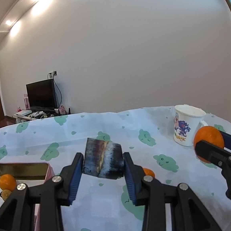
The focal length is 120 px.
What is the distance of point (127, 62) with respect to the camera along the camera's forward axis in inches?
47.14

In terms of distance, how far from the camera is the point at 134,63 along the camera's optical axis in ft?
3.854

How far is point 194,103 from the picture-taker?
1068mm

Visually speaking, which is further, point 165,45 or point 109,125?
point 165,45

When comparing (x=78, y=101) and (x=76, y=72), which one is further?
(x=78, y=101)

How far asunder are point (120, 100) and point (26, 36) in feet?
7.540

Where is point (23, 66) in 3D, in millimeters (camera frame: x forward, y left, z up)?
(1791, 1800, 1047)

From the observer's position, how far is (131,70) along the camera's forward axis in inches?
47.65

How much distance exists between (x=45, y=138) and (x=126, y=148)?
0.737 ft

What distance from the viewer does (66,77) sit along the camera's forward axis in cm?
151.4

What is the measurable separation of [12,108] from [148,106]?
3.322m

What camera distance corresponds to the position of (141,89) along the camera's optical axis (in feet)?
4.059

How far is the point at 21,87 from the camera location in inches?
78.30

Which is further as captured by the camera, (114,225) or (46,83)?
(46,83)

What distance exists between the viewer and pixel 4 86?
233.9cm

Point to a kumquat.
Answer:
(6,194)

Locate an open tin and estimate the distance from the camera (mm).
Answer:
[20, 169], 162 mm

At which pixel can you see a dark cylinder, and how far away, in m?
(103, 161), 0.095 m

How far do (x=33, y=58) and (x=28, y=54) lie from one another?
23.8cm

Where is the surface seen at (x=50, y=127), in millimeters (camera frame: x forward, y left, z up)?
(311, 184, -33)

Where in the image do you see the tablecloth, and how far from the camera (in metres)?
[86,132], 0.329 metres
